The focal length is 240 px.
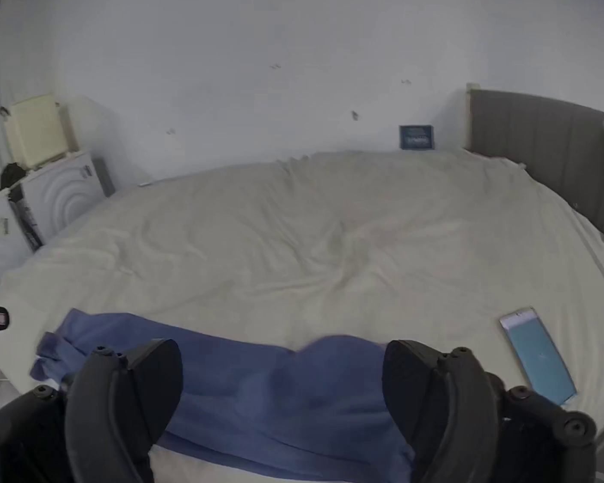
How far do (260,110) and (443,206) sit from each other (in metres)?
0.939

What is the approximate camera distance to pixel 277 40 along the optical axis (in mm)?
868

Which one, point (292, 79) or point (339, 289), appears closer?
point (339, 289)

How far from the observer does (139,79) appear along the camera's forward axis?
95.4cm

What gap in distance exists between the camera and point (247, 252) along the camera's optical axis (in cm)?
48.4

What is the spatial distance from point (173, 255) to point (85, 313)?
0.241 meters

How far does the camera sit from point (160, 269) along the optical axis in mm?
463

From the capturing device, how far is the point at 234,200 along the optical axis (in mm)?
724

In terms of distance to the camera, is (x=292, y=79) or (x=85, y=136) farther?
(x=85, y=136)

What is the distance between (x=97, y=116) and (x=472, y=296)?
6.430 ft

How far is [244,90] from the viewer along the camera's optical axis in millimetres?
1009

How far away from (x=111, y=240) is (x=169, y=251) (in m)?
0.290

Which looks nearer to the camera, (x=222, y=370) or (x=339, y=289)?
(x=222, y=370)

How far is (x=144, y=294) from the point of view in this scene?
0.399 metres

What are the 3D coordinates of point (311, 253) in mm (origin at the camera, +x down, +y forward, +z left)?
(22, 453, -19)

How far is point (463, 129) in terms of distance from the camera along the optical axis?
1.008m

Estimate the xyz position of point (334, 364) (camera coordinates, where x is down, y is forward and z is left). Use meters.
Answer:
(0.134, 0.245, -0.037)

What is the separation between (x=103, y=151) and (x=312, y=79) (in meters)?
1.411

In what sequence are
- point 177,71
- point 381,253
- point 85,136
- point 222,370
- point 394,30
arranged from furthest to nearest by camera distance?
point 85,136 > point 177,71 > point 394,30 > point 381,253 > point 222,370

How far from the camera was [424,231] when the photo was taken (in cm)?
46.0

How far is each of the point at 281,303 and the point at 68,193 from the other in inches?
56.56

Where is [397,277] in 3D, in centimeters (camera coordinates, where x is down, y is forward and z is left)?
(5.9, 37.6, -15.5)

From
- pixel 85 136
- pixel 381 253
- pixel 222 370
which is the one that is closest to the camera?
pixel 222 370
